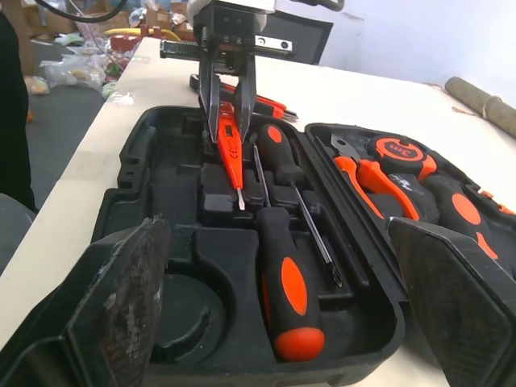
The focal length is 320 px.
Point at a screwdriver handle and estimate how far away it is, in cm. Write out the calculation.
Location: (275, 148)
Edge pixels: (264, 162), (291, 149)
Size in pixels = √((291 − 264)² + (162 − 149)²) = 30 px
Actual size ≈ 2.7 cm
Depth = focal length × actual size ÷ size in pixels = 320 × 2.7 ÷ 30 = 28.8 cm
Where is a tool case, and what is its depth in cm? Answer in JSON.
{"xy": [208, 336], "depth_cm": 14.2}
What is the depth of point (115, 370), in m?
0.060
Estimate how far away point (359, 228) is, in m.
0.207
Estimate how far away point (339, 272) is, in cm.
18.7
